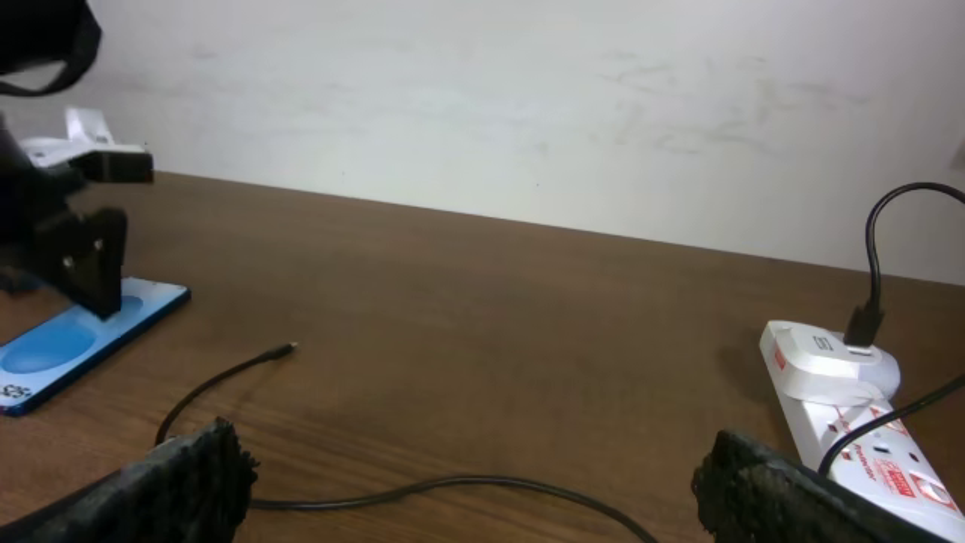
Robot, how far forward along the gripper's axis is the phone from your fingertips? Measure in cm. 22.4 cm
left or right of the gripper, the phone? left
